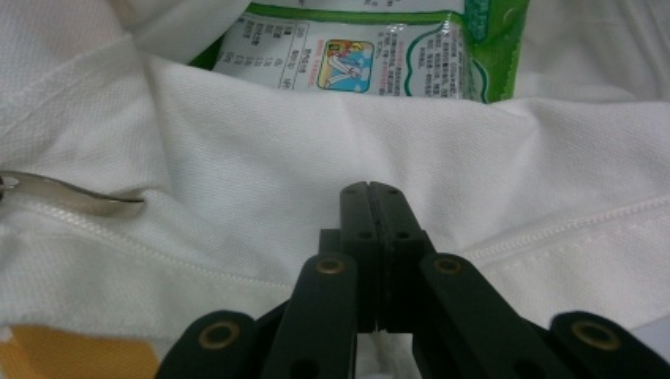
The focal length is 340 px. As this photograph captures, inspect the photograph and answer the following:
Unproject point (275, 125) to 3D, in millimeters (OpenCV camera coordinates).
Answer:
(-20, -21, 113)

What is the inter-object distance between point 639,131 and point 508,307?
7.2 centimetres

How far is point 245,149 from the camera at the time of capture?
11.6cm

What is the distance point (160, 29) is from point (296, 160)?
7.2 centimetres

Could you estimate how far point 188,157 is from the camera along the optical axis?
0.12 metres

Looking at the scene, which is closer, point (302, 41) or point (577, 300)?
point (577, 300)

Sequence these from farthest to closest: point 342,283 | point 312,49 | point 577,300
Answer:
point 312,49 → point 577,300 → point 342,283

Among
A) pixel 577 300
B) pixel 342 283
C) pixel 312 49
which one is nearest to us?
pixel 342 283

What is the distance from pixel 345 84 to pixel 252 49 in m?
0.04

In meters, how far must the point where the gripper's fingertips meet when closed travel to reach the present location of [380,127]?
0.03

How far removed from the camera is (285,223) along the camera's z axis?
10.1 centimetres

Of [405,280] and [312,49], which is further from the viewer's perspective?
[312,49]

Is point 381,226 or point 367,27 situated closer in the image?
point 381,226

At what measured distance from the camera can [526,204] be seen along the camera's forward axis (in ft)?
0.30

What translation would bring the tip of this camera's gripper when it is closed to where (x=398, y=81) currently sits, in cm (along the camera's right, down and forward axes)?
(1.6, -5.1, 2.3)

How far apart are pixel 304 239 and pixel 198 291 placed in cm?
3.1

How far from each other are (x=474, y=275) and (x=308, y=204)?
52 mm

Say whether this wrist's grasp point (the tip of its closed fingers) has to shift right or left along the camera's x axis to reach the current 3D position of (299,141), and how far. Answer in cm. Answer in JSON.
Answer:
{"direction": "left", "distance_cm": 2.1}

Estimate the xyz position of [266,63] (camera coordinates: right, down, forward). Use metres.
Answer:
(-0.028, -0.051, 0.140)

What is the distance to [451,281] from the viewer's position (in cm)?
6.4

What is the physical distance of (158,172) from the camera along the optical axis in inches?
4.25

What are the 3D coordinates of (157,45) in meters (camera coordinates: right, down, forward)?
(-0.067, -0.054, 0.127)

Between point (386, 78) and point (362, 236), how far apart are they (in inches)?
3.25

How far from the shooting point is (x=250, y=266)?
9.1 centimetres

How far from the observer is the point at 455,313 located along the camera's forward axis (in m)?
0.06

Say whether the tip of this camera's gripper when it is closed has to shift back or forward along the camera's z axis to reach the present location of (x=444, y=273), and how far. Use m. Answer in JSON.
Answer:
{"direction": "back", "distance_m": 0.048}

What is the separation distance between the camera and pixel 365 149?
108 millimetres
